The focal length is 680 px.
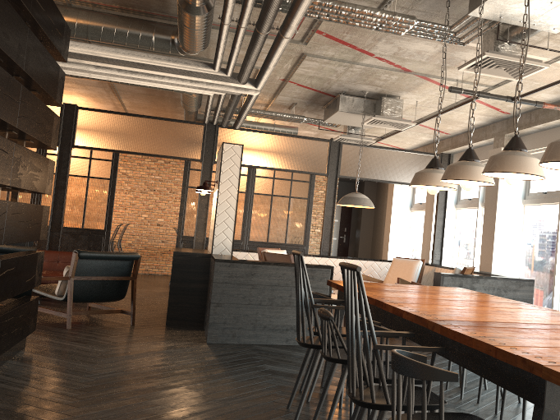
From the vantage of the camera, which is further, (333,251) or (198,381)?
(333,251)

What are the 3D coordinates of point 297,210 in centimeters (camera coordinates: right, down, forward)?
(34, 0, 1247)

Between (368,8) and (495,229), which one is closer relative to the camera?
(368,8)

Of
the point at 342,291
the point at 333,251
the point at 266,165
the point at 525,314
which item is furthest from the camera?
the point at 333,251

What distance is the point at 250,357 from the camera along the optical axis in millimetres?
6388

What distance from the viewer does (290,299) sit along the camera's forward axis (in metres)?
7.14

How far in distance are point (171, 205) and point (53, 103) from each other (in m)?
9.53

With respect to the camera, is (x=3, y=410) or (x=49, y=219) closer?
(x=3, y=410)

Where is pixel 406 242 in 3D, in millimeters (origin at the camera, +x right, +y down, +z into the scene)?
(2840, 750, 15346)

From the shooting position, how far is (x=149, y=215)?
52.0 feet

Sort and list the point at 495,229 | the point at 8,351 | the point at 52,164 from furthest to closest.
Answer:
1. the point at 495,229
2. the point at 52,164
3. the point at 8,351

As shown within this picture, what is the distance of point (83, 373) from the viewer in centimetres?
547

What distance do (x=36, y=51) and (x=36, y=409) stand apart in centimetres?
248

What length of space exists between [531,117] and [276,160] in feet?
13.9

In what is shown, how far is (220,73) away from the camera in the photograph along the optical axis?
7.48m

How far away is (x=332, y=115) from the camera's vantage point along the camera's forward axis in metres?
9.93

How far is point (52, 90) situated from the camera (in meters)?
6.10

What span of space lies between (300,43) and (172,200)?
30.2 ft

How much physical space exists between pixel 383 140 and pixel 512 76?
25.0 feet

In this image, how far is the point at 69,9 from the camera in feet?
22.2

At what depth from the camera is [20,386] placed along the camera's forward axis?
16.4ft

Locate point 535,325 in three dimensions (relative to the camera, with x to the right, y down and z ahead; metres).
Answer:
(1.23, 0.56, 3.15)

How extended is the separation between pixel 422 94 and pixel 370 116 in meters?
0.94
